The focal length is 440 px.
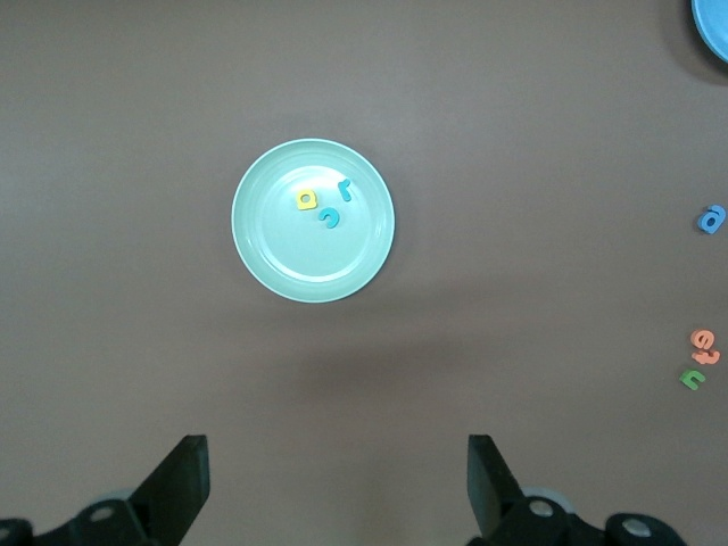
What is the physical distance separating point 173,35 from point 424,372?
0.520 meters

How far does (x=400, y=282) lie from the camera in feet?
1.860

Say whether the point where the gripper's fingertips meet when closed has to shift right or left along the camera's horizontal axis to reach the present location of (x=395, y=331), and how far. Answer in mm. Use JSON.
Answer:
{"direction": "right", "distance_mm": 47}

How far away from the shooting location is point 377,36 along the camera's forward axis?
0.518 meters

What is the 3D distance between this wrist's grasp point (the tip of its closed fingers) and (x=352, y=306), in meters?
0.409

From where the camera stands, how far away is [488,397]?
1.942 feet

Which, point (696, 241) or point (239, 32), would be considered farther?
point (696, 241)

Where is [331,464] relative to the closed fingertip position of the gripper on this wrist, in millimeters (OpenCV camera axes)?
(-40, 197, 445)

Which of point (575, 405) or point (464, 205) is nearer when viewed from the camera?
point (464, 205)

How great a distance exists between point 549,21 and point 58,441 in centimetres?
84.0

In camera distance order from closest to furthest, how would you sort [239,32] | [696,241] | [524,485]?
[239,32]
[696,241]
[524,485]

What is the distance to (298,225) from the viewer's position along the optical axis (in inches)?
21.50

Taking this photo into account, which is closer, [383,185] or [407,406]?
[383,185]

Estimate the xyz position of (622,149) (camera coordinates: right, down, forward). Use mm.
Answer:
(314, -158, 538)

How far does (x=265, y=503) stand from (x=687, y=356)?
0.611m

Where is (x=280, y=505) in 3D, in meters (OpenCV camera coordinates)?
(-0.124, 0.323, 0.621)

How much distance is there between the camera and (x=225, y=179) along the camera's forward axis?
21.54 inches

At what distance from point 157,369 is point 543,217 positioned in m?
0.541

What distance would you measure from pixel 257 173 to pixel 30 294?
13.64 inches

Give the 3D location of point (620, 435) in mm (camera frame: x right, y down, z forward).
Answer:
(347, 216, 600)

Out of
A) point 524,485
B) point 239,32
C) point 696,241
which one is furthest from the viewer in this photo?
point 524,485

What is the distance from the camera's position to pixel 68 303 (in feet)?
1.884

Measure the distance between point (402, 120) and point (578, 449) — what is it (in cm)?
50.1

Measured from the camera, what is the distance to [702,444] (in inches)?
23.68

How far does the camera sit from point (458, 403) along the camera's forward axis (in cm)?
59.3

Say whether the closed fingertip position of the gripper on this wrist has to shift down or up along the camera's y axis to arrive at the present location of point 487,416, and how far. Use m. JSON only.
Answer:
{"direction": "down", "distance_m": 0.126}

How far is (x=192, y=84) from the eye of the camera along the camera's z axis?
52.8 centimetres
